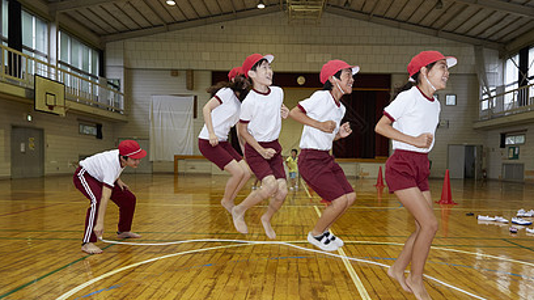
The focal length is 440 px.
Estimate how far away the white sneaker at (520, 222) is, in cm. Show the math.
Edge pixels: (510, 220), (532, 223)
True size across the line of sight ≈ 31.2 cm
Apparent size = sqrt((532 - 510)^2 + (223 - 220)^2) = 22 px
Depth = focal length * true size / apparent size = 440 * 31.2 / 22 = 624.0 cm
